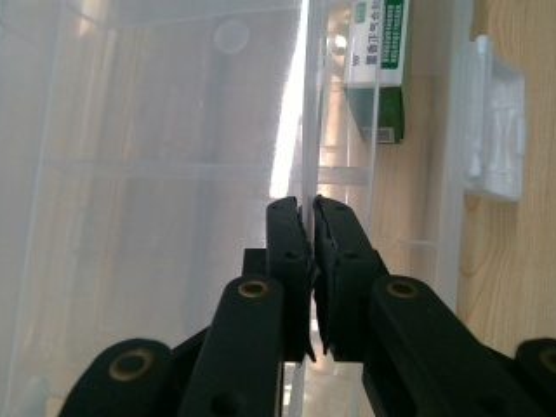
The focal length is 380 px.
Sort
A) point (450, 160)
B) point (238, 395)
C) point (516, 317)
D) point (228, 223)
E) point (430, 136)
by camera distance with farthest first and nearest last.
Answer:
point (430, 136) > point (516, 317) > point (228, 223) > point (450, 160) > point (238, 395)

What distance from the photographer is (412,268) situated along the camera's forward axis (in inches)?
9.97

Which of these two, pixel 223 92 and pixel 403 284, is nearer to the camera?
pixel 403 284

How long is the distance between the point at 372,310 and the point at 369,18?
15.8cm

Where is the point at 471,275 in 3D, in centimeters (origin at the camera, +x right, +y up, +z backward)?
(12.3, -4.3, -24.2)

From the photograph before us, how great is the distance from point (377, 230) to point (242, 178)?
0.117m

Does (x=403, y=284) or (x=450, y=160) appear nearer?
(x=403, y=284)

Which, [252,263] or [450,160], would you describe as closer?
[252,263]

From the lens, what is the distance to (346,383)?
0.842 feet

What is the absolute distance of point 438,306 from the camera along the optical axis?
0.067 m

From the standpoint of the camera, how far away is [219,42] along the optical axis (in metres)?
0.201

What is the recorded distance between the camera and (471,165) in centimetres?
16.2

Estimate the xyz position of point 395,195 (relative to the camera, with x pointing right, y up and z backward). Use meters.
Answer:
(0.081, 0.009, -0.263)

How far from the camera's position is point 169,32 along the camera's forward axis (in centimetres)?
21.2

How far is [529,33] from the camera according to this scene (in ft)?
0.817

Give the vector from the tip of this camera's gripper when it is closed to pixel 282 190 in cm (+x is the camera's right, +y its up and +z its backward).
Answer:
(-0.5, 1.6, -7.0)

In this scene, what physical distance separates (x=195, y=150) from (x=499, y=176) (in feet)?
0.515

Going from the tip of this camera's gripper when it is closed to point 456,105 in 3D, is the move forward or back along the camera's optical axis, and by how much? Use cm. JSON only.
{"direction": "forward", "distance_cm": 5.3}

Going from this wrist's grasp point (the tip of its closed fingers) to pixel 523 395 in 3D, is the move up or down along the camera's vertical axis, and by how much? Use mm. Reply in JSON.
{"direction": "down", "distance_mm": 16}

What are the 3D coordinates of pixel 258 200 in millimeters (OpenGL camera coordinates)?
(-10, 4, -188)

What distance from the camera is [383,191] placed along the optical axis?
26.5 centimetres

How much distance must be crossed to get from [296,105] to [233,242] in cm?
7.5

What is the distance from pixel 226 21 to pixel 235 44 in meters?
0.014

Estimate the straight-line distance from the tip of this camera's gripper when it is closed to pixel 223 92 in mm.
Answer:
115

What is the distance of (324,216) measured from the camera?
103 millimetres

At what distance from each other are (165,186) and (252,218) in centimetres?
5.5

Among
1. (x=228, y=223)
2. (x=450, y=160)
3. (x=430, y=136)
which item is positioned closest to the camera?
(x=450, y=160)
